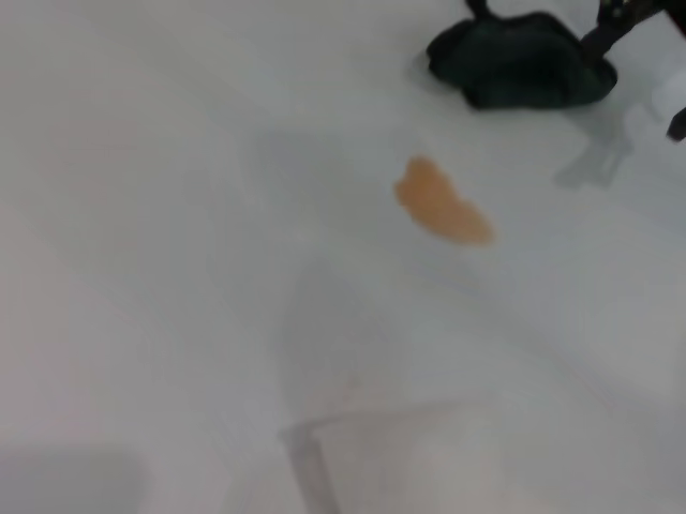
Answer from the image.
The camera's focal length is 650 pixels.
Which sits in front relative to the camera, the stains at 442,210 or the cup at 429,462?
The cup
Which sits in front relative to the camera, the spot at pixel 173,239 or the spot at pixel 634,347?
The spot at pixel 173,239
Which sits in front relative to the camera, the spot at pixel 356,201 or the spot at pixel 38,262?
The spot at pixel 38,262
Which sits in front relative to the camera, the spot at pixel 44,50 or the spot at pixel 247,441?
The spot at pixel 247,441
